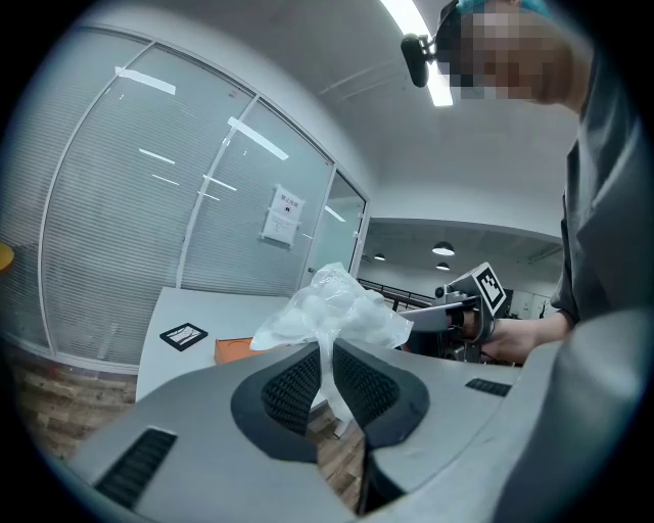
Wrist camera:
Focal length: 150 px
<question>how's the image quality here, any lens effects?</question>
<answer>It's a wide fisheye view with curved lines and black corners, and it's reasonably clear.</answer>
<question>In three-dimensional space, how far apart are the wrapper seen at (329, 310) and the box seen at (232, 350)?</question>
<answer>0.46 metres</answer>
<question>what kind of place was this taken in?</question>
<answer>It's an indoor office-like space with frosted glass partitions and a wood-look floor.</answer>
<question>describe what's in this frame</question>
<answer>A gripper with dark textured pads holds up a clear plastic bag of white items near a white table, while a person on the right holds another device with a black-and-white marker on it.</answer>
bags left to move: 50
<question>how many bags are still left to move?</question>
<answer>There are 50 bags left to move.</answer>
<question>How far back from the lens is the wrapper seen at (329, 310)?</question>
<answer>0.12 metres</answer>
